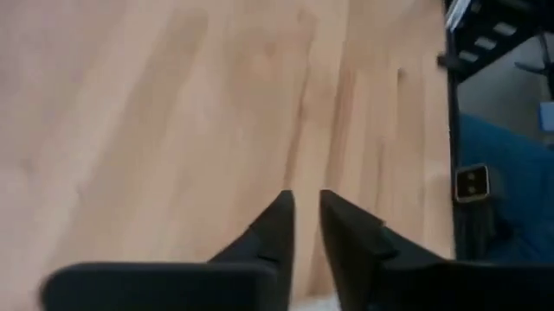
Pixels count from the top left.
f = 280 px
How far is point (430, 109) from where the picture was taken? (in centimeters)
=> around 41.9 cm
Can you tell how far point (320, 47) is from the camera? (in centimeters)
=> around 39.7 cm
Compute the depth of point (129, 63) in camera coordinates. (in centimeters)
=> around 30.9 cm
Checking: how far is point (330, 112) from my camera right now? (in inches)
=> around 14.4 in
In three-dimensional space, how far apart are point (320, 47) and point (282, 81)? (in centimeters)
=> around 8.9 cm
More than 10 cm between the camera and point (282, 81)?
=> yes
